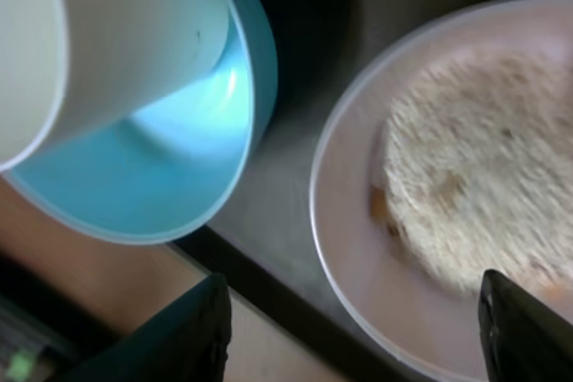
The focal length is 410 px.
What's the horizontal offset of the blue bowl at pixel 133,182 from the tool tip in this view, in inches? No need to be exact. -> 4 inches to the left.
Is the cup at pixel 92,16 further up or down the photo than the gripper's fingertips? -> Up.
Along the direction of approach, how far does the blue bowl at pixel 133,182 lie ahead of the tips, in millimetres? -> 79 millimetres.
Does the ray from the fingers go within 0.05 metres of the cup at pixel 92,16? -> No.
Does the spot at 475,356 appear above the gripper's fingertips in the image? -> No.
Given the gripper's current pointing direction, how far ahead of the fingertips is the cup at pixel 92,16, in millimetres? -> 13 millimetres.
